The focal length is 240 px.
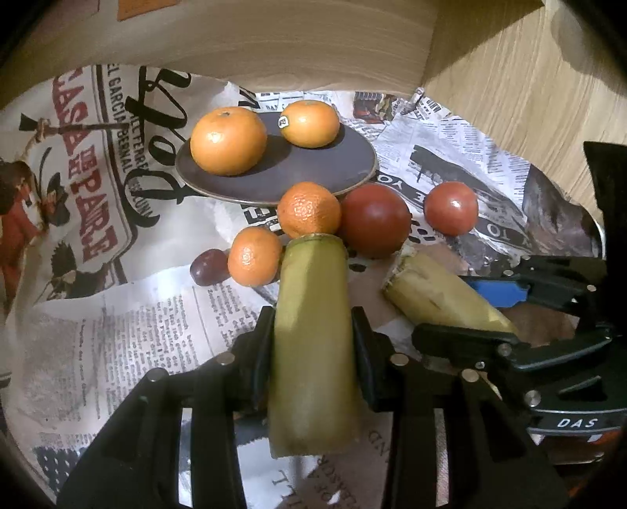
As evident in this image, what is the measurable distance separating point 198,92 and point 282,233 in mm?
215

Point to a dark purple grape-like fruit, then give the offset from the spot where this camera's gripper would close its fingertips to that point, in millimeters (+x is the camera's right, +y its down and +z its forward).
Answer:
(209, 266), offset (-59, -26, -2)

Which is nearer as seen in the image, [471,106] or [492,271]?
[492,271]

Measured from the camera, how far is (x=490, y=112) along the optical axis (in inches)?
10.20

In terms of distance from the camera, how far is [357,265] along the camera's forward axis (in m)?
0.154

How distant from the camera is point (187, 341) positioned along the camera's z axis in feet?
0.358

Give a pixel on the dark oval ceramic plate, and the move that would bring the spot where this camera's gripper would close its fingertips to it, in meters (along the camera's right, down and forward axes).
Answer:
[313,168], offset (0.000, -0.113, 0.084)

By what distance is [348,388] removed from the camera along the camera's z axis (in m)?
0.077

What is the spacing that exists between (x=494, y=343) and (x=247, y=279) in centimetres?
12.3

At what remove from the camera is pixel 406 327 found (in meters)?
0.124

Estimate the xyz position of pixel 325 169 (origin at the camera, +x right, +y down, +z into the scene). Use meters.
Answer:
(0.010, -0.077, 0.214)

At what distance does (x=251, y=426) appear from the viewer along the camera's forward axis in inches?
3.32

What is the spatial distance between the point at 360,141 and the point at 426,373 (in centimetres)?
23.4

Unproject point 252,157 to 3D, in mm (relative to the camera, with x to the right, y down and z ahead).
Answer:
(-49, -77, 180)

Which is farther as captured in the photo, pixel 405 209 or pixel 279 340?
pixel 405 209

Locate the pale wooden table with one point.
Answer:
[509, 78]

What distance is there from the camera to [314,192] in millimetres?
129

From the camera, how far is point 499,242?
174mm

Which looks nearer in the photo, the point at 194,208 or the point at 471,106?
the point at 194,208

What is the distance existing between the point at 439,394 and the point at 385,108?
46.4 cm
